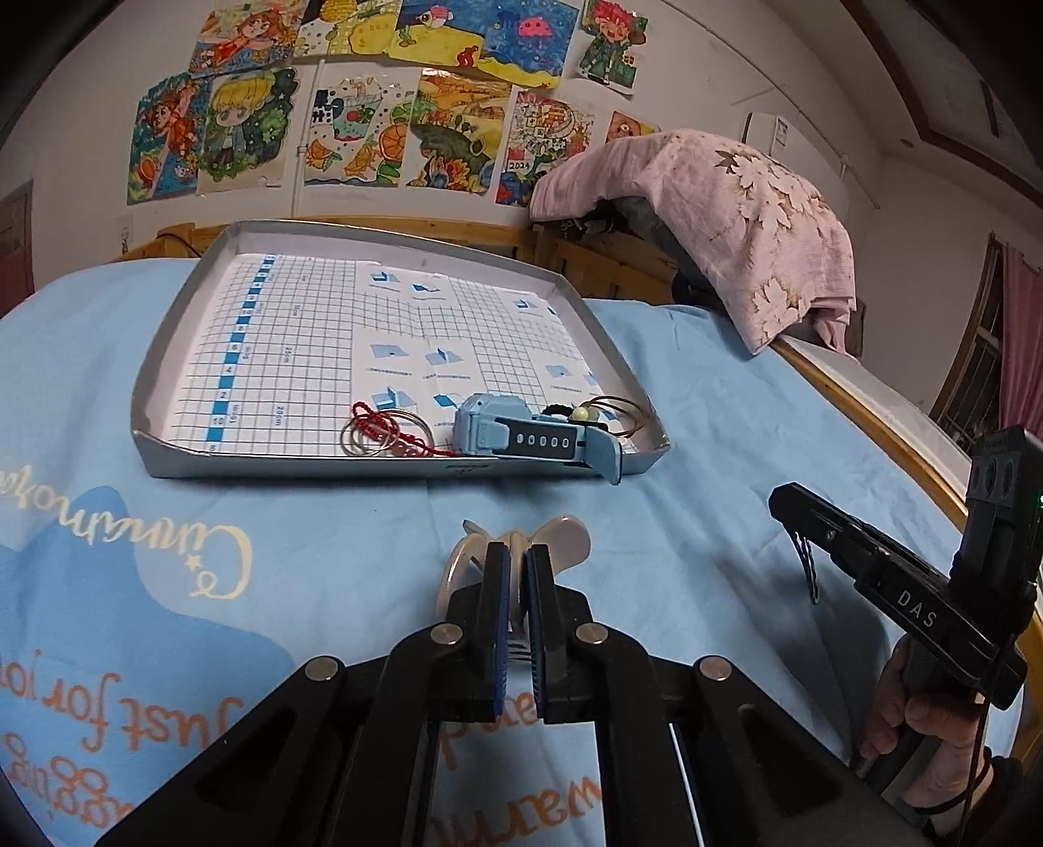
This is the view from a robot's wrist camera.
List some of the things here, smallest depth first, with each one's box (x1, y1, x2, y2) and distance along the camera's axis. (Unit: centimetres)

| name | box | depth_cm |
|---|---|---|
| red string bracelet | [351, 401, 458, 457] | 23.0 |
| pink floral cloth | [529, 130, 855, 354] | 44.0 |
| colorful children's drawing | [408, 68, 511, 194] | 79.8 |
| colorful children's drawing | [496, 91, 595, 207] | 88.8 |
| colorful children's drawing | [606, 111, 660, 142] | 92.6 |

